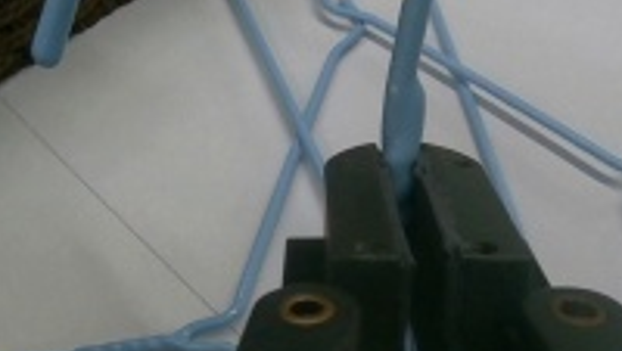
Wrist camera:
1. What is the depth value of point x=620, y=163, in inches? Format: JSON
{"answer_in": 9.6}
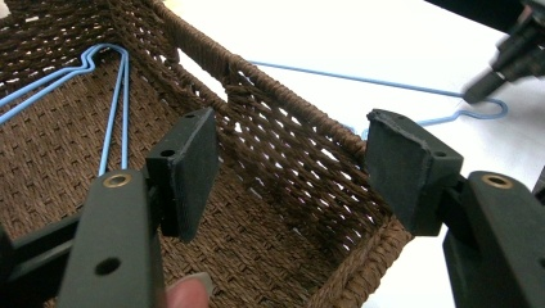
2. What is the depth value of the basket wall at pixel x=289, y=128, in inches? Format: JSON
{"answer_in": 7.1}
